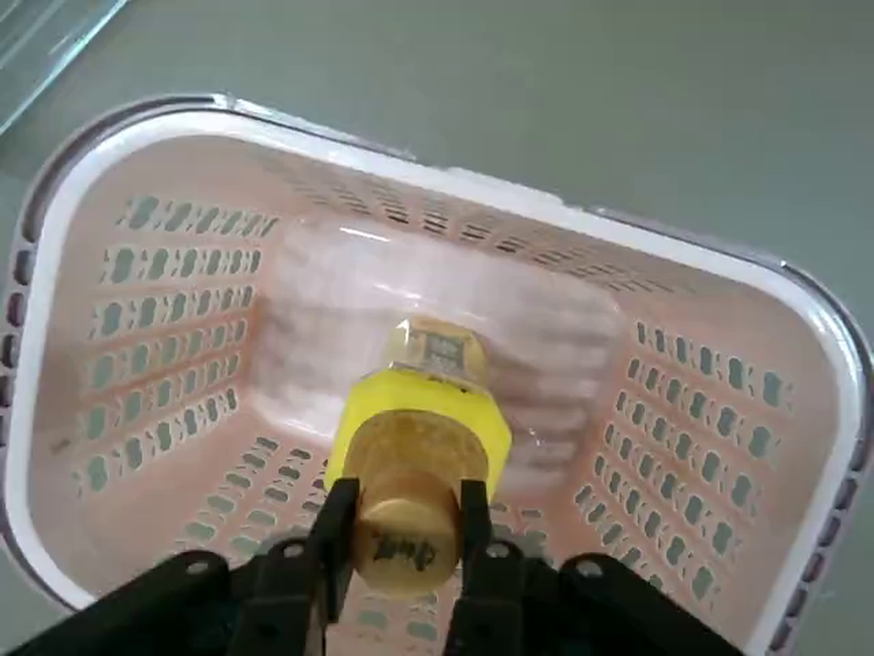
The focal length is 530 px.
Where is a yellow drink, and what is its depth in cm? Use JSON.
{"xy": [417, 439], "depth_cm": 16.4}
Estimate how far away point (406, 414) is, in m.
0.18
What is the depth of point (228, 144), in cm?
17.6
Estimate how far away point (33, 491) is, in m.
0.19
